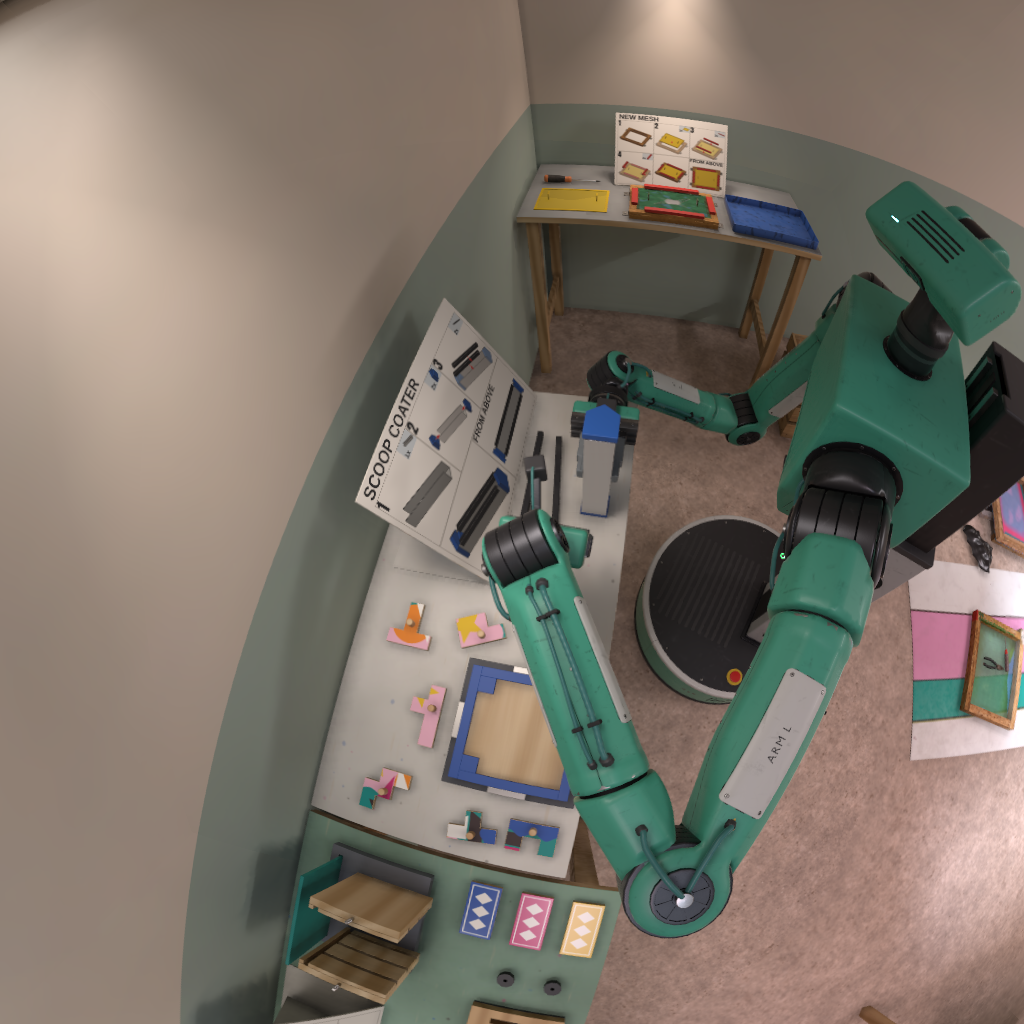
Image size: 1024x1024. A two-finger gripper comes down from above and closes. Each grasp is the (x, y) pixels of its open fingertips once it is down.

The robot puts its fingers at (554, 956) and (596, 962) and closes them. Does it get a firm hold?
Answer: No

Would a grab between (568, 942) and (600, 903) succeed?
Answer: No

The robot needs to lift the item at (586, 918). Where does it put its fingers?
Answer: [[558, 926], [606, 932]]

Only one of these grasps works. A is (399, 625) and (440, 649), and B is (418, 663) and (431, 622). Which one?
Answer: B

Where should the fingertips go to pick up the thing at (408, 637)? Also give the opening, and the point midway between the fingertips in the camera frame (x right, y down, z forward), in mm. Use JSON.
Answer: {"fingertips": [[389, 620], [435, 633]], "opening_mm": 90, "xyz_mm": [-171, 197, 784]}

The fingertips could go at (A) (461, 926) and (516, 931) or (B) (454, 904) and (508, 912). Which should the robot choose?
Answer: B

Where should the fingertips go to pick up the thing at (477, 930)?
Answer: [[457, 905], [504, 916]]

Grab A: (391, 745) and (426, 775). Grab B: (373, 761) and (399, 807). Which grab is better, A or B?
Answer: B

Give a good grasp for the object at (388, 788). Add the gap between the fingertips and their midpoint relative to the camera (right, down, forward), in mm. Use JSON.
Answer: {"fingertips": [[364, 767], [397, 805]], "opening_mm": 85, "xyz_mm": [-213, 445, 661]}

